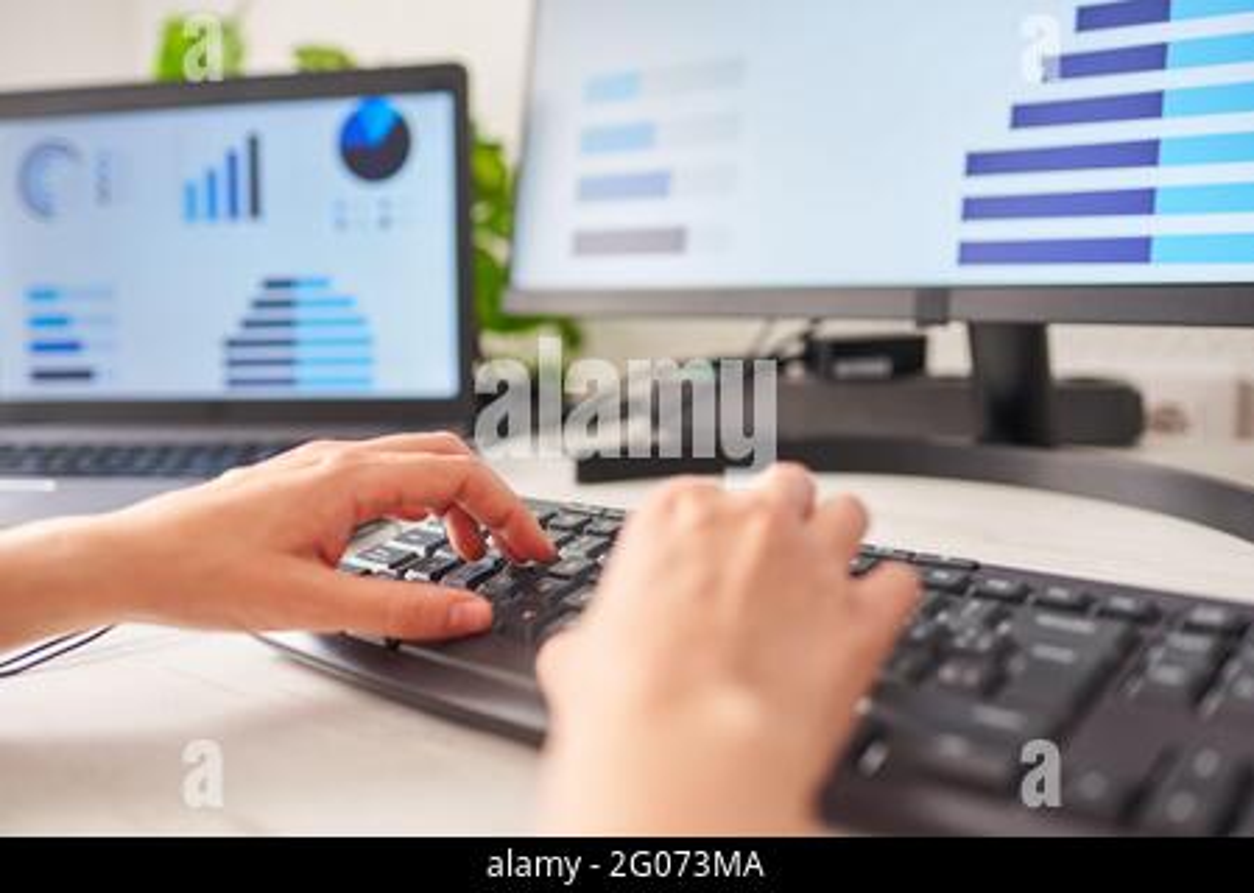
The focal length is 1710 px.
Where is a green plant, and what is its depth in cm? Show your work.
Location: (481, 177)
Opposite edges: (168, 20), (582, 333)
Size in the image = sqrt((582 - 168)**2 + (333 - 20)**2) = 519 px
Real size ~ 30.9 cm
Distance = focal length * real size / size in the image = 1710 * 30.9 / 519 = 101.8 cm
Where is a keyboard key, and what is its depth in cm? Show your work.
Location: (1193, 796)
Opposite edges: (1152, 833), (1233, 763)
Size in the image = sqrt((1233 - 1152)**2 + (833 - 763)**2) = 107 px
Real size ~ 2.3 cm
Distance = focal length * real size / size in the image = 1710 * 2.3 / 107 = 36.8 cm
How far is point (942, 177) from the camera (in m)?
0.688
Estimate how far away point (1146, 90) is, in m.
0.623
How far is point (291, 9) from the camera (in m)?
1.345
